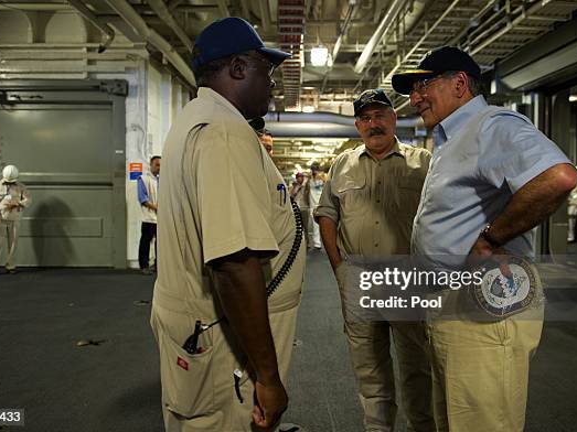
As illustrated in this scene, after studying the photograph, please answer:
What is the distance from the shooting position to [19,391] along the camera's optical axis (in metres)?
2.67

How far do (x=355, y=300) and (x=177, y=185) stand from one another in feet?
4.18

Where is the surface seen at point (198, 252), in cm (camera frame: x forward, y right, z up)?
(110, -22, -9)

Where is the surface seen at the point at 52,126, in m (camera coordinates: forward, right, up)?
(7.13, -3.68, 1.40)

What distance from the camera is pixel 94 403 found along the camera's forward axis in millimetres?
2538

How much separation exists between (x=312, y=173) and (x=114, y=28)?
5.29 meters

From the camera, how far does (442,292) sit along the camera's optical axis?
1.45 meters

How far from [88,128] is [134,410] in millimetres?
5714

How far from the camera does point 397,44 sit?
20.9 feet

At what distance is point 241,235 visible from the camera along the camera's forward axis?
984 mm

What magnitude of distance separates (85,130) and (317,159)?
35.7 ft

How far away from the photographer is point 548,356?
128 inches

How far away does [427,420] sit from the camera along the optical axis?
6.59 feet

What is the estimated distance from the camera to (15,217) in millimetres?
6659

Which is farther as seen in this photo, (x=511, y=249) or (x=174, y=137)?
(x=511, y=249)

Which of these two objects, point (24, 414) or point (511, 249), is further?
point (24, 414)

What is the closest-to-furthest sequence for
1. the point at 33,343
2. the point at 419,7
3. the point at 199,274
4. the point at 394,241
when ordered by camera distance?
1. the point at 199,274
2. the point at 394,241
3. the point at 33,343
4. the point at 419,7

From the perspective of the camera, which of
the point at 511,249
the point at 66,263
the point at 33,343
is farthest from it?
the point at 66,263

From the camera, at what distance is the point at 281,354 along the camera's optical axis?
3.91 feet

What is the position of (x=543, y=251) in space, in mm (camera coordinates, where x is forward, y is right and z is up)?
(6632, 3661, -515)

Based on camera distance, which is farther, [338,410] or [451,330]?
[338,410]

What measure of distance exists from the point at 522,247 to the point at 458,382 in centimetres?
45

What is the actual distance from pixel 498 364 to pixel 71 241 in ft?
23.0
